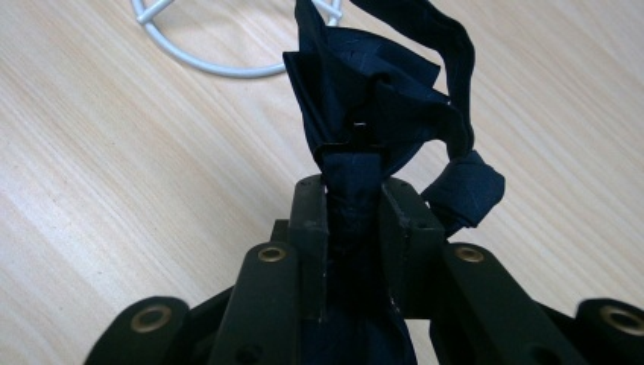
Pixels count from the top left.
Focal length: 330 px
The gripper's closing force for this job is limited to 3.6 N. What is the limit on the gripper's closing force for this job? The closing force is limited to 3.6 N.
I want to know how far the dark blue cloth @ column 371, row 98 is from the camera. Measure in cm. Number only. 10.4
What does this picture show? A black two-jawed gripper is holding a dark blue cloth item with a strap above a light wood-grain surface, with part of a curved white object near the top edge.
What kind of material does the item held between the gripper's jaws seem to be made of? It seems to be made of woven fabric.
